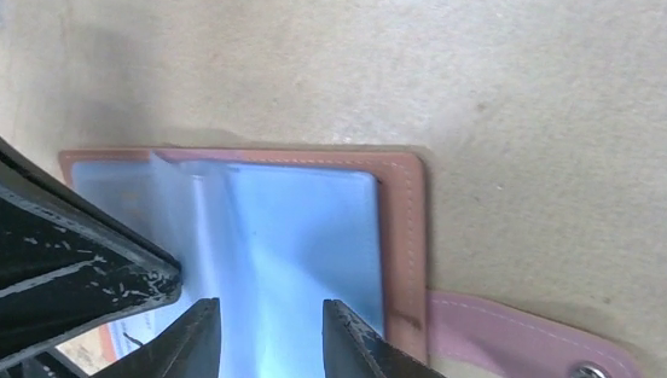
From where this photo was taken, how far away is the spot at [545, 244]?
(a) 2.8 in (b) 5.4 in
b

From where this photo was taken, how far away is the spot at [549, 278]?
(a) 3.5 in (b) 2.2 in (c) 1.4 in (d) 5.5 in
d

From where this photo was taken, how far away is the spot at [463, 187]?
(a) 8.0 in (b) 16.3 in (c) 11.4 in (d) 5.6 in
d

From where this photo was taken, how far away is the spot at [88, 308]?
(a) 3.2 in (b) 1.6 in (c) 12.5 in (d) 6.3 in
d

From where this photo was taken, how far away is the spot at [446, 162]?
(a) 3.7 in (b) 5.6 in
b

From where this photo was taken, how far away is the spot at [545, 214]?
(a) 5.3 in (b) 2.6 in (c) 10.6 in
a

